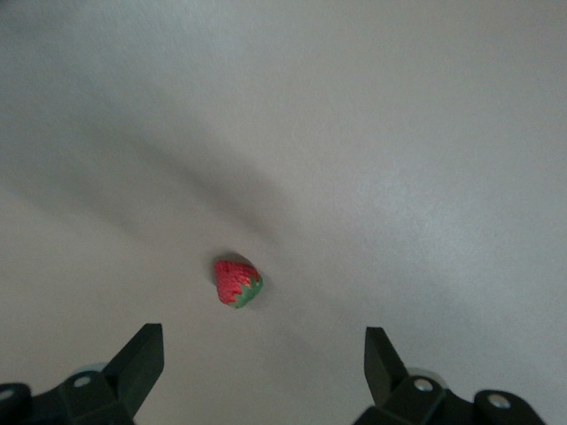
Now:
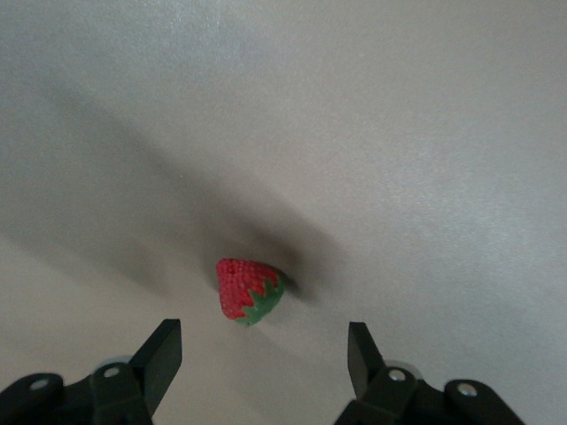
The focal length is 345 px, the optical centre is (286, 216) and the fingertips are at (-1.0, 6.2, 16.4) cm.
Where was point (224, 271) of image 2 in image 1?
[221, 269]
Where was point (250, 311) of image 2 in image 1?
[239, 298]
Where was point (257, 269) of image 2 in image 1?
[245, 269]
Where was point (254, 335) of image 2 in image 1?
[241, 314]
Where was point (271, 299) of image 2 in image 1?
[254, 290]
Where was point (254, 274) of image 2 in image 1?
[243, 272]
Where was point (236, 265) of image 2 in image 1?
[229, 265]
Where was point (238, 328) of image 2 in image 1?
[229, 309]
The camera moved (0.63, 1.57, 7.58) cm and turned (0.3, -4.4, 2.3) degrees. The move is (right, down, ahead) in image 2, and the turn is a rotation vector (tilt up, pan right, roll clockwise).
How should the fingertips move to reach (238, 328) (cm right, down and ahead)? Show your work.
In image 1: (229, 309)
Lens distortion: small
Corrected for the turn = (229, 309) rotated by (-0.3, 4.4, -2.3) degrees = (260, 312)
Disparity in x = 260 - 238 = 22 px
Pixels from centre = 260 - 286 = -26 px
Depth = (focal length * move right - pixels from centre * move ahead) / disparity = (345 * 0.63 - (-26) * 7.58) / 22 = (217.35 - (-197.08)) / 22 = 414.43 / 22 = 18.8 cm
Right of the camera = (x - centre x) * depth / focal length = (238 - 286) * 18.8 / 345 = -2.6 cm
Down from the camera = (y - centre y) * depth / focal length = (328 - 216) * 18.8 / 345 = 6.1 cm
From the fingertips = (right, down, depth) - fingertips = (-2.6, 6.1, 18.8) - (-1.0, 6.2, 16.4) = (-1.6, -0.1, 2.4) cm
Would the fingertips close on that exact spot? no
